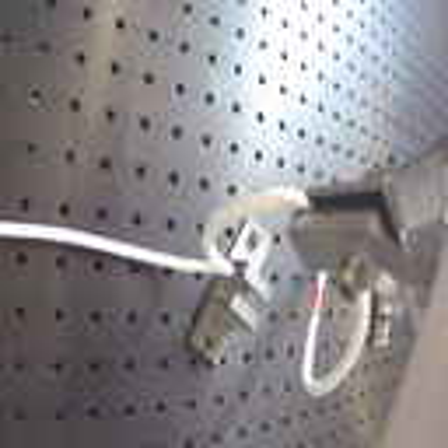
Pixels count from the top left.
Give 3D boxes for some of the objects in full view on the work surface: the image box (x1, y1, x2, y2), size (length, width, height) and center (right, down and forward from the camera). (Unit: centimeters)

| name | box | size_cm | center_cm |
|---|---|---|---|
| metal bracket | [189, 217, 273, 364] | [8.8, 3.1, 2.9] | [1.3, 3.7, 26.8] |

